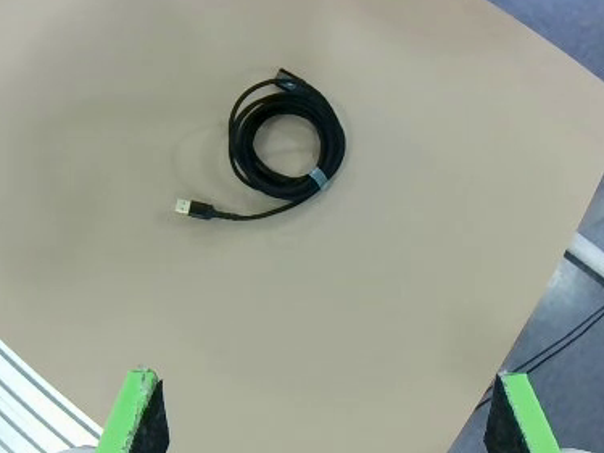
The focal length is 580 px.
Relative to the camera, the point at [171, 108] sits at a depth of 0.564 metres.
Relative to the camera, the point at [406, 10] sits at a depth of 0.605 metres.
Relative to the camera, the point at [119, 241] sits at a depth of 0.529 metres.
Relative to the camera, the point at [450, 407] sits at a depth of 0.504 metres.
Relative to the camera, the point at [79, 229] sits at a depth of 0.530 metres.
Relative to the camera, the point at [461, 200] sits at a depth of 0.553 metres.
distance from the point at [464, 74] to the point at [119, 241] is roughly 0.387 metres
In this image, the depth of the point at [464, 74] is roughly 0.588 metres.
